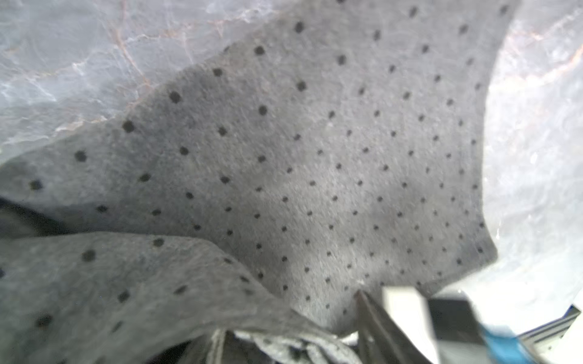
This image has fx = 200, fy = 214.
Q: does the gripper need to shift left to line up with the dotted cloth at [315, 157]
Answer yes or no.
A: no
Q: What's the forward offset of the dotted cloth at [315, 157] from the fingertips along the tool axis, in cm? Just the number.
A: 7.0
